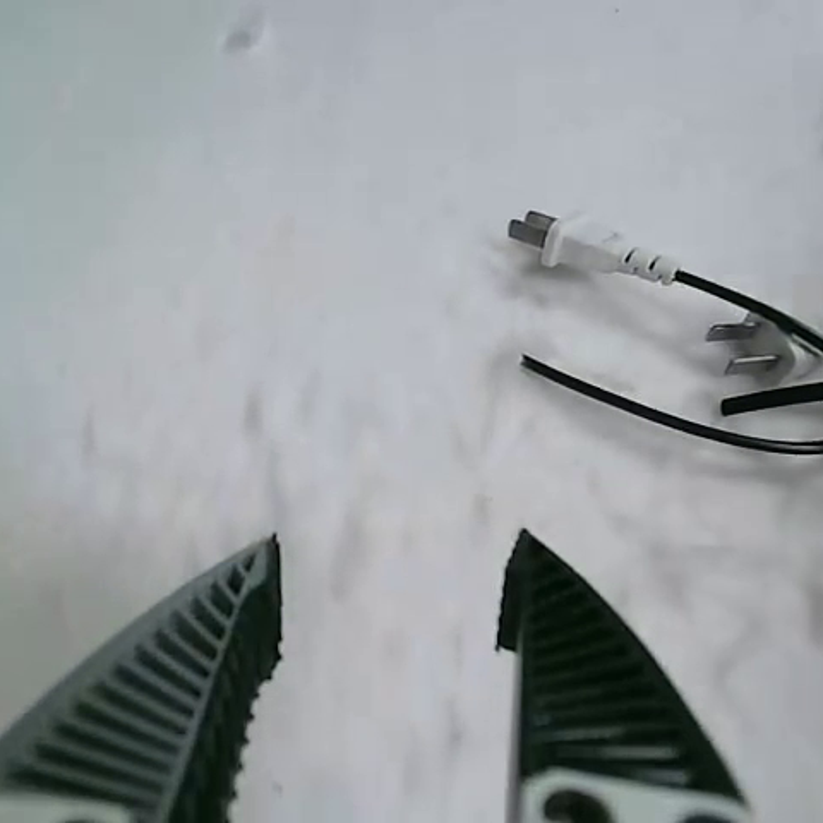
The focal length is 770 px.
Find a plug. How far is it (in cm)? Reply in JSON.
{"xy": [575, 240], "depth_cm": 24.0}
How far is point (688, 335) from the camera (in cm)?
23.5
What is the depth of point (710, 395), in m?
0.224
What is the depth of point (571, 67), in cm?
30.2
